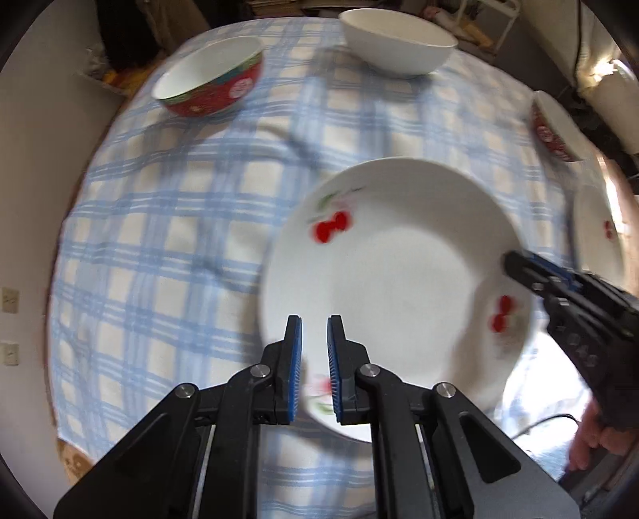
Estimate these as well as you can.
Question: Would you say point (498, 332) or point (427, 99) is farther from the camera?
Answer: Point (427, 99)

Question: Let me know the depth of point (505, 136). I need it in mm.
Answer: 198mm

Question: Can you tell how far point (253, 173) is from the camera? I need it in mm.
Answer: 178mm

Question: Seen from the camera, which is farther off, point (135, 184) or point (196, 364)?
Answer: Point (135, 184)

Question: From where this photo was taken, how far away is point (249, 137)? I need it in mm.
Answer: 181mm

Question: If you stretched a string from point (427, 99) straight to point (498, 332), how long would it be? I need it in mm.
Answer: 228mm

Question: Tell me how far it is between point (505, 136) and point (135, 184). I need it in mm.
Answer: 404mm

